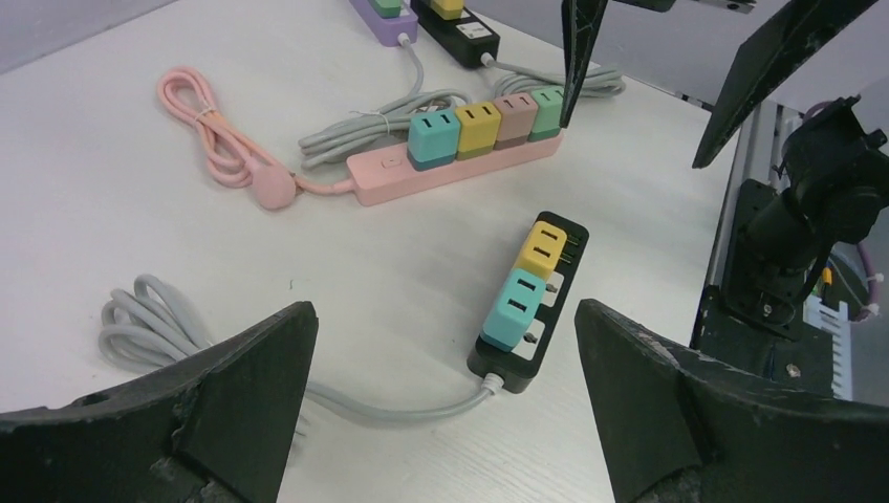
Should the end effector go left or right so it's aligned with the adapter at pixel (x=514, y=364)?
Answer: Right
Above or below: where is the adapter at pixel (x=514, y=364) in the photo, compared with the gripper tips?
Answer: Below
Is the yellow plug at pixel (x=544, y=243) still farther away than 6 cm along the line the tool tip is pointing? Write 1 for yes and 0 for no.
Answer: 1
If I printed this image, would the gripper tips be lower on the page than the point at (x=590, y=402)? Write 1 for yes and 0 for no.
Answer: 0
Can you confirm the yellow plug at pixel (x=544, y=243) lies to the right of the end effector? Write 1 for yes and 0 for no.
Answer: 1
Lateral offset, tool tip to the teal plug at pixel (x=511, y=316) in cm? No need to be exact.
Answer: 4 cm right
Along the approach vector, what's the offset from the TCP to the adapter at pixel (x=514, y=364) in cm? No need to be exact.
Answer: 6 cm
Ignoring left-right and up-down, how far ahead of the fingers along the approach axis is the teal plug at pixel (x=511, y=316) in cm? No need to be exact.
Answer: 7 cm
